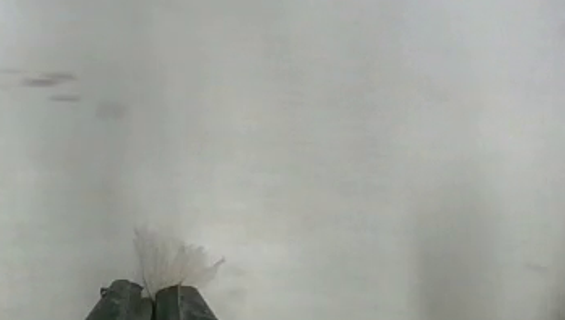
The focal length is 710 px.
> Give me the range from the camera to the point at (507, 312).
0.178m.
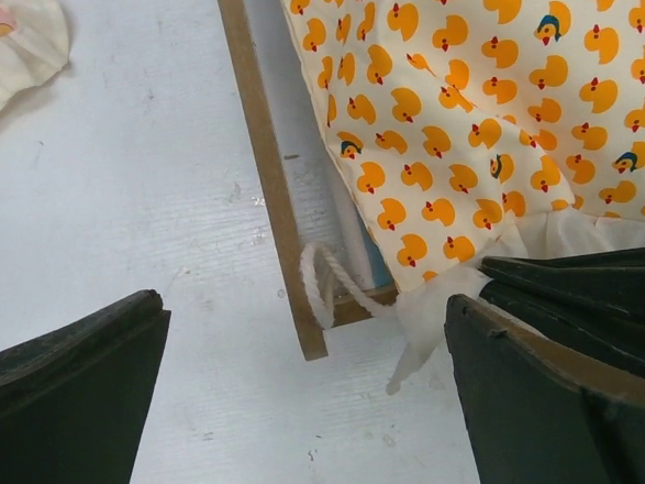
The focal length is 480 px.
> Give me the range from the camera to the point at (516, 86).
0.228m.
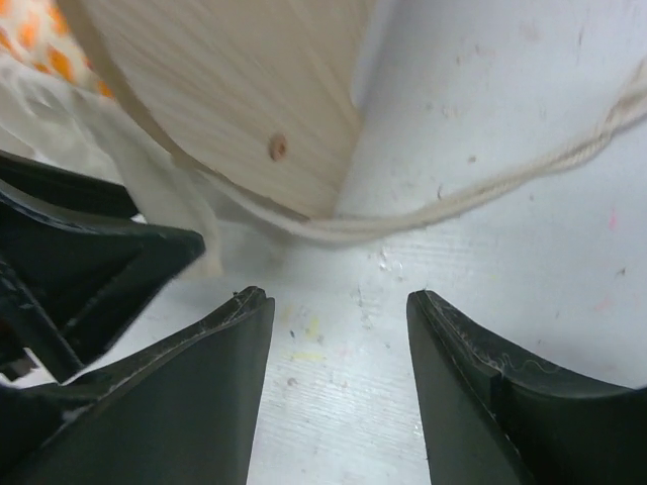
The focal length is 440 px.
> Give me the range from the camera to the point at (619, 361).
0.230m.
